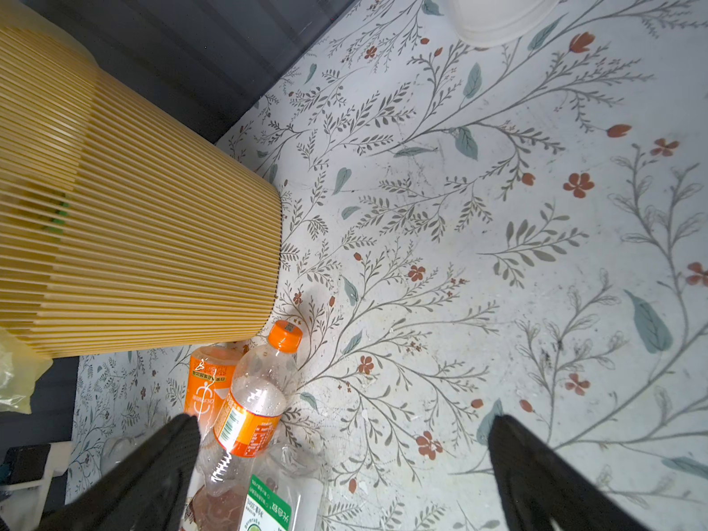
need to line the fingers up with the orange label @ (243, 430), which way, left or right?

left

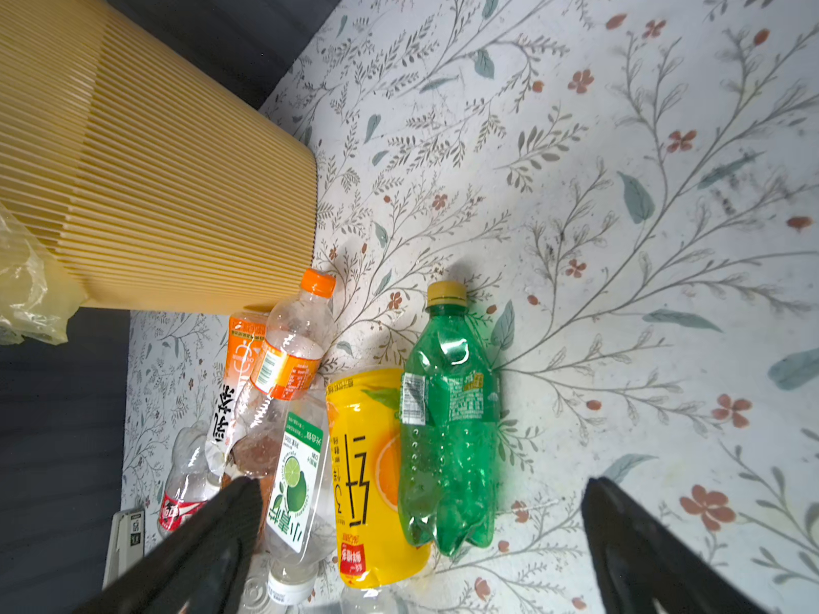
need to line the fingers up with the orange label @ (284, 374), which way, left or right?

left

